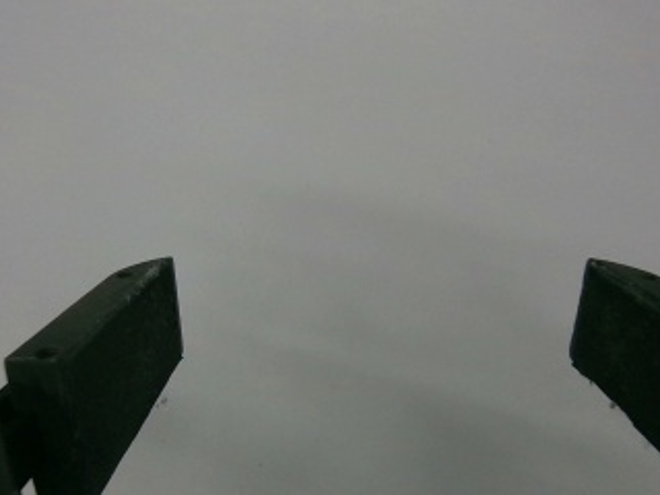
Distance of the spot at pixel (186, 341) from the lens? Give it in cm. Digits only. 13.6
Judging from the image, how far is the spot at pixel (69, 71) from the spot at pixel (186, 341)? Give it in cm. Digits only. 16.3
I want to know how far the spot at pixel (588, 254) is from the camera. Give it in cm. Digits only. 16.4
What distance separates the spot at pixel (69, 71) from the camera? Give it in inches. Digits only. 8.6
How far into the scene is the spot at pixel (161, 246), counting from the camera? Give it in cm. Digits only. 15.7
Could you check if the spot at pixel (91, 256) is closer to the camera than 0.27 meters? yes
